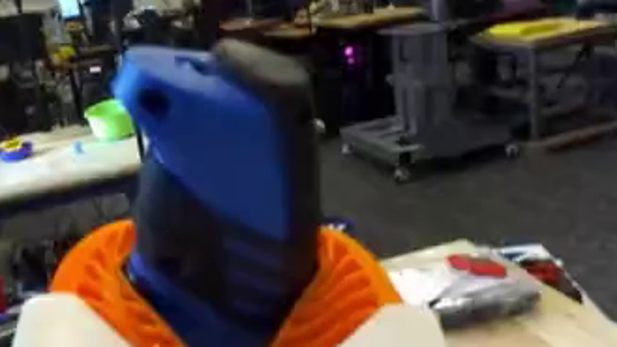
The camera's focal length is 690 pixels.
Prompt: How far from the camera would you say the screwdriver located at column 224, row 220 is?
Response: That's 0.137 m.

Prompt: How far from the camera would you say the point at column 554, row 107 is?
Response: That's 4.477 m.

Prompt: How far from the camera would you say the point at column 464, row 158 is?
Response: That's 4.225 m.

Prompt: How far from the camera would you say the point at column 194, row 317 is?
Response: That's 0.142 m.

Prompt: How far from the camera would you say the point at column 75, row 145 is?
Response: That's 2.562 m.

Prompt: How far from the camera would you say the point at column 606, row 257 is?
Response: That's 2.846 m.

